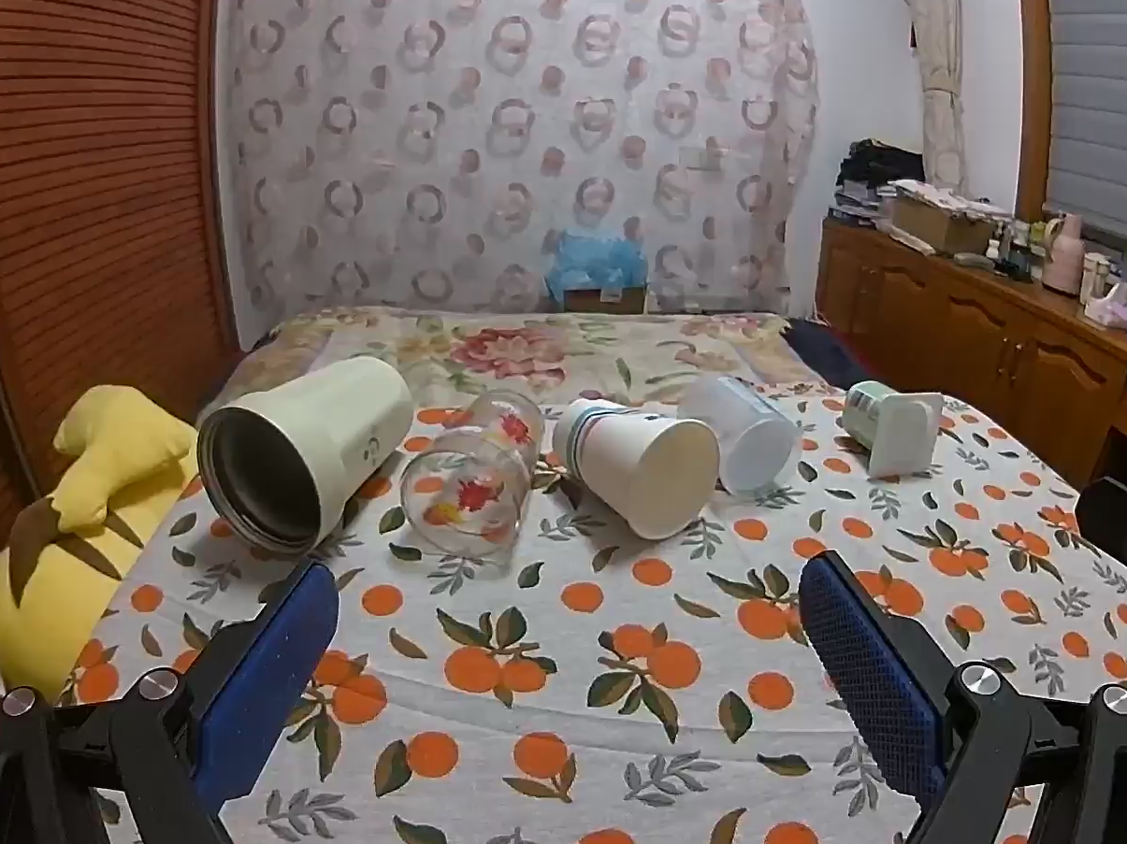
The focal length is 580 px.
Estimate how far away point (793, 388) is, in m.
1.18
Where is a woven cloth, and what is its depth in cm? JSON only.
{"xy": [571, 746], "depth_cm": 19.8}
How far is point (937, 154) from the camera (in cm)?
175.8
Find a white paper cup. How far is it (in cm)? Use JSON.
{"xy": [639, 467], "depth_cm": 28.9}
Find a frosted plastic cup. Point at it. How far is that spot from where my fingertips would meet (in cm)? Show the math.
Where the fingertips would meet: pixel (569, 550), depth: about 13.1 cm
Frosted plastic cup: pixel (744, 433), depth: about 33.6 cm
Ahead = object depth - fingertip depth = 33.6 - 13.1 = 20.5 cm
Right of the fingertips: about 10.5 cm
Down from the fingertips: about -1.5 cm
Total distance = sqrt(ahead^2 + right^2 + down^2) = sqrt(20.5^2 + 10.5^2 + (-1.5)^2) = 23.1 cm
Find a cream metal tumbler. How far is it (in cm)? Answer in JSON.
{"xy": [305, 461], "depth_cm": 25.6}
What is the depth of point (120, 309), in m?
0.77
